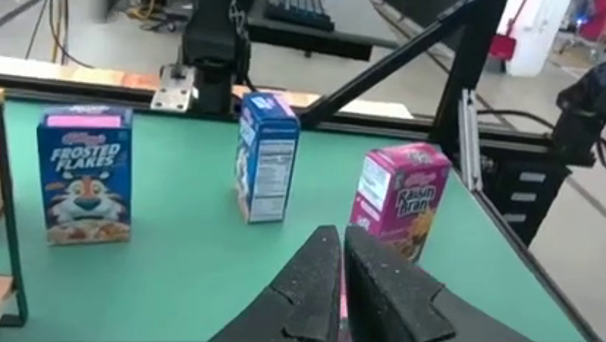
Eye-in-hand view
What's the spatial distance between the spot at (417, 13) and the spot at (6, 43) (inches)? Approximately 155.7 inches
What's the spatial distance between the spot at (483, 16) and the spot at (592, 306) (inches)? Approximately 64.3 inches
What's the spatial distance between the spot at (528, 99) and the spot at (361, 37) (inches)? Approximately 126.5 inches
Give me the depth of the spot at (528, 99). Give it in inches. Approximately 149.4 inches
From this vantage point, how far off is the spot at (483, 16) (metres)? Approximately 0.654 metres
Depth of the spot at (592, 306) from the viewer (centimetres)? Approximately 183.2 centimetres
